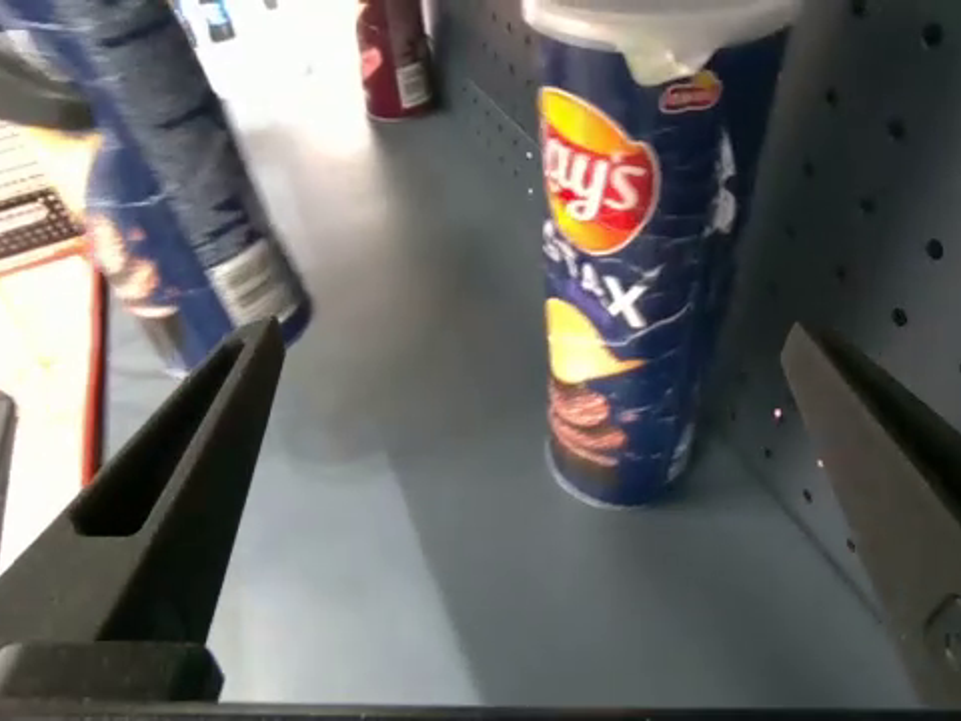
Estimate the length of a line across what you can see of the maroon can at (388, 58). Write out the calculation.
Actual size ≈ 5.7 cm
Endpoints: (360, 62), (430, 54)
Size in pixels = √((430 − 360)² + (62 − 54)²) = 70 px
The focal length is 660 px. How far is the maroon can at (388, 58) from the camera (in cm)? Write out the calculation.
Distance from the camera = focal length × actual size ÷ size in pixels = 660 × 5.7 ÷ 70 = 53.7 cm
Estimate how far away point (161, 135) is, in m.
0.204
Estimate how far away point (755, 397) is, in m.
0.284
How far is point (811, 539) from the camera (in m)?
0.278
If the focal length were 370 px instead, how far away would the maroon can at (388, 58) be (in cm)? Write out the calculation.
Distance from the camera = focal length × actual size ÷ size in pixels = 370 × 5.7 ÷ 70 = 30.1 cm
